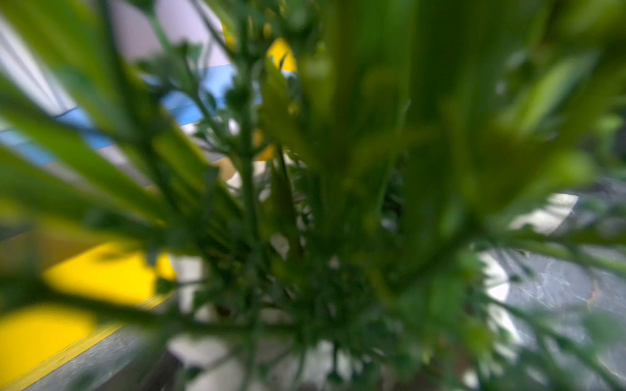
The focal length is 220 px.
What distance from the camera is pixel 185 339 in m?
0.077

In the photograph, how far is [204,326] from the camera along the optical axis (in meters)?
0.078

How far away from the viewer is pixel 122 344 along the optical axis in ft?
0.564

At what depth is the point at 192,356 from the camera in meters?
0.084

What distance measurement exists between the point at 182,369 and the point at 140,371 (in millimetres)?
26

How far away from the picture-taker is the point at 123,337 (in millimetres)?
175

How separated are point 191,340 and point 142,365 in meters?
0.019

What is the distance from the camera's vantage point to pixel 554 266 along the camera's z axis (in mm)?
201

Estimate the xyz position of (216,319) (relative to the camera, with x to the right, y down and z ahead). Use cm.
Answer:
(-4.2, 5.0, 9.3)

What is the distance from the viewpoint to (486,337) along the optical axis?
0.236ft

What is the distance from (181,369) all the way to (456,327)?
101mm

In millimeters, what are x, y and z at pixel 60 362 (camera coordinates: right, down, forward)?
(-189, 118, 163)

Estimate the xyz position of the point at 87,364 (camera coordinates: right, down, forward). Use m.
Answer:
(-0.169, 0.119, 0.162)

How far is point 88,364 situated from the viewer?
162 millimetres

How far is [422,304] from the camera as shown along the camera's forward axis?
77 millimetres
